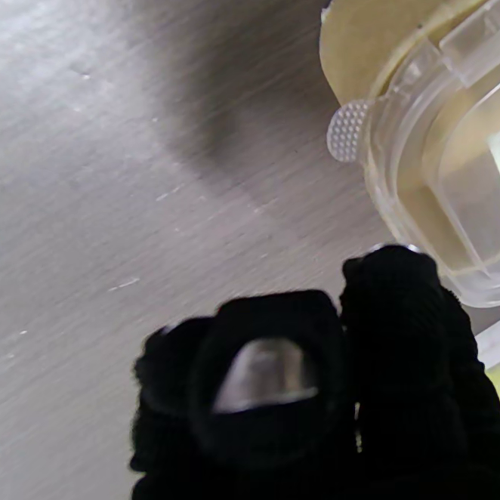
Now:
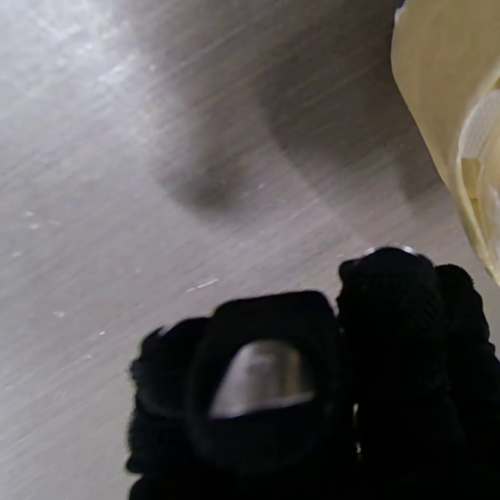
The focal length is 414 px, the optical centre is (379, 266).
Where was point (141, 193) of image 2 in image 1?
[53, 196]
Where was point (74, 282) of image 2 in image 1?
out of view
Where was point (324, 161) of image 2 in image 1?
[237, 166]
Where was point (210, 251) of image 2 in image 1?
[130, 251]
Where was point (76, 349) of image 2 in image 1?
out of view
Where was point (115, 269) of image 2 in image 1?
[32, 269]
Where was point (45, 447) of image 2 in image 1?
out of view
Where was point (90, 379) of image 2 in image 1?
[14, 379]
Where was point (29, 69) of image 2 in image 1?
out of view
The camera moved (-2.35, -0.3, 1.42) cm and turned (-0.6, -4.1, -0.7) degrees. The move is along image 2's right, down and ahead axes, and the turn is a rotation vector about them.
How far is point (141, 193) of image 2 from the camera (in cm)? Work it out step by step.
Same point in image 1: (53, 196)
Lens distortion: small
Without the rotation = (53, 196) rotated by (0.6, 4.1, 0.7) degrees = (99, 192)
Disparity in x = 99 - 141 = -42 px
Pixels from centre = 99 - 379 = -280 px
Depth = (focal length × move right - pixels from centre × move ahead) / disparity = (414 × (-2.35) - (-280) × 1.42) / (-42) = (-972.9 - (-397.6)) / (-42) = -575.3 / (-42) = 13.7 cm
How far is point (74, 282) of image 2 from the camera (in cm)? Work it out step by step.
Same point in image 1: out of view, so can't triangulate
Depth ≈ 14.5 cm
